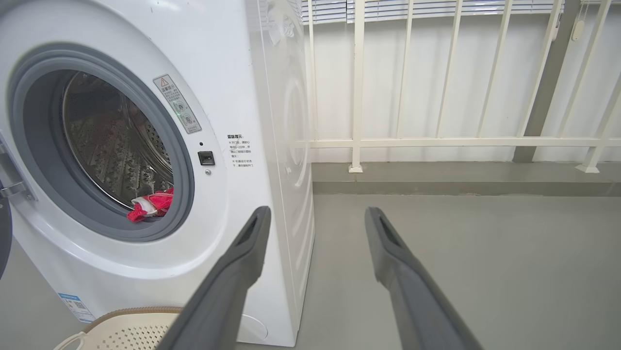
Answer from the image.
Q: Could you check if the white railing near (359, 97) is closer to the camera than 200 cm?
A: Yes
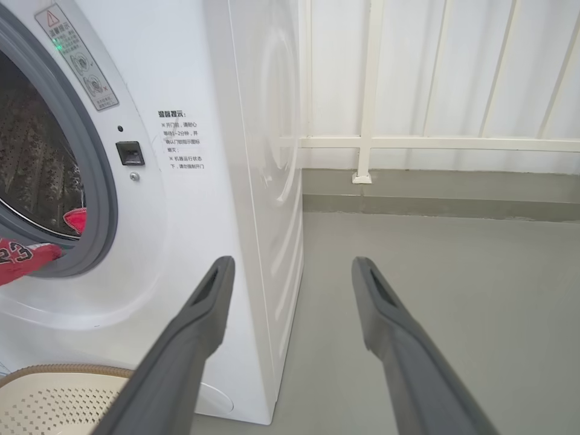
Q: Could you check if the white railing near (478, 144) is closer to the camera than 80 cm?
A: No
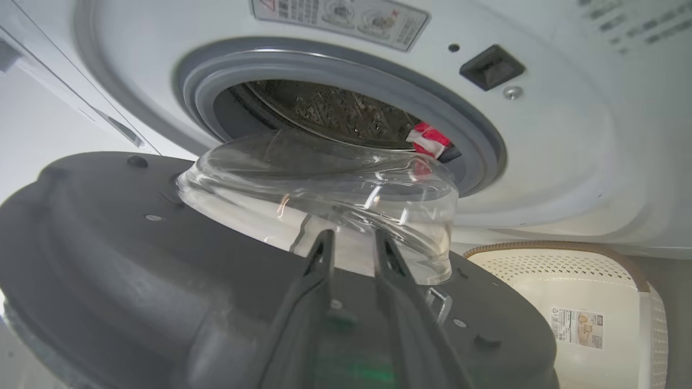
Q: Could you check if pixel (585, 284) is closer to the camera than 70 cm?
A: Yes
